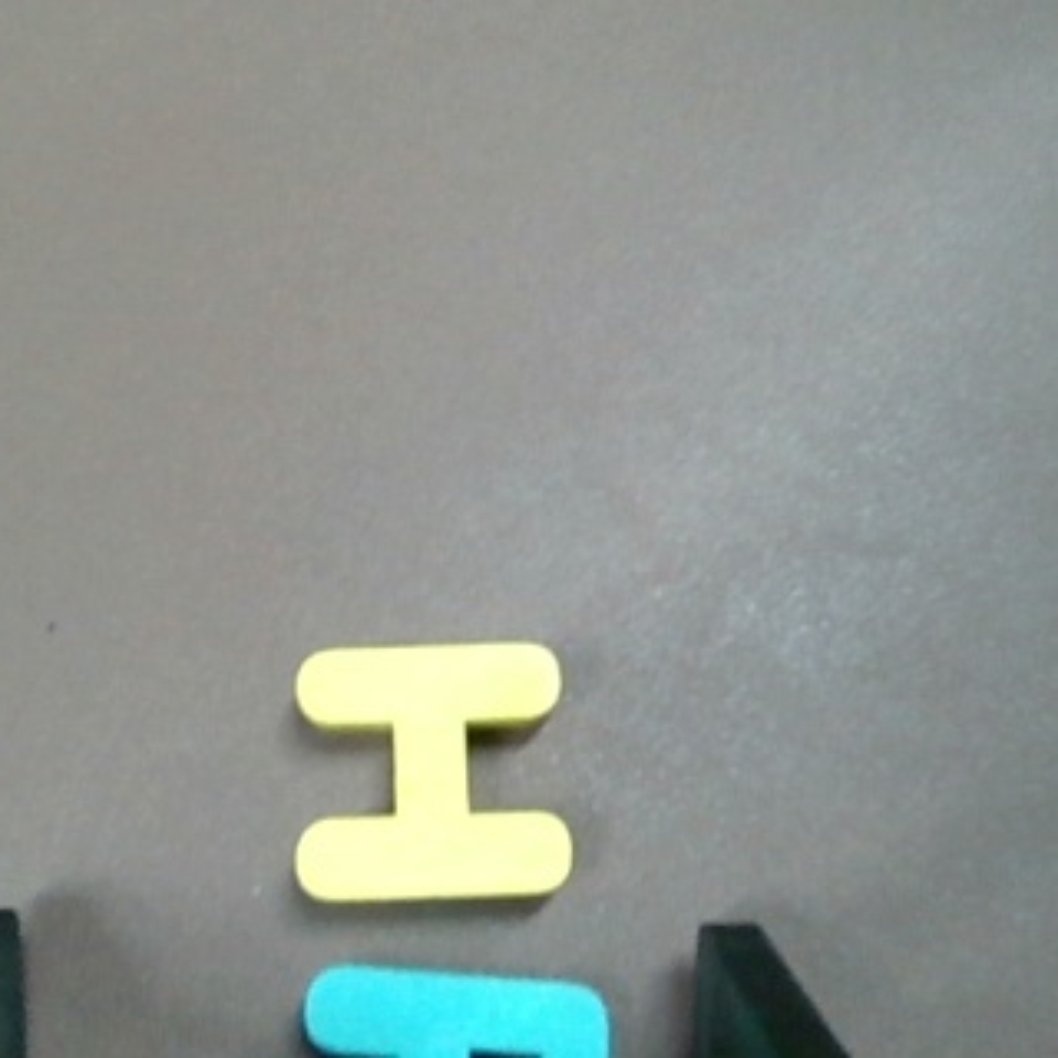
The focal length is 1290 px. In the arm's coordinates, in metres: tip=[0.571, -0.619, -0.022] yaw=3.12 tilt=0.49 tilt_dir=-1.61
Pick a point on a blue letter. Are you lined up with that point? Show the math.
Blue letter: at (414, 1019)
Spot straight below the gripper: (363, 988)
Offset right in the image ≈ 0.007 m
Offset up in the image ≈ -0.004 m
Image right, in the arm's axes = (cos(yaw), sin(yaw)) = (cos(3.12), sin(3.12)) = (-1.000, 0.022)
Image up, in the arm's axes = (-sin(yaw), cos(yaw)) = (-0.022, -1.000)
Move = offset right × image right + offset up × image up = 0.007 × (-1.000, 0.022) + (-0.004) × (-0.022, -1.000) = (-0.007, 0.004) m
Goal = tip + move = (0.571, -0.619) + (-0.007, 0.004) = (0.564, -0.615) m
Length of the move = √((-0.007)² + 0.004²) = 0.008 m
Lined up (within 0.02 m)? 0.008 < 0.02, so yes
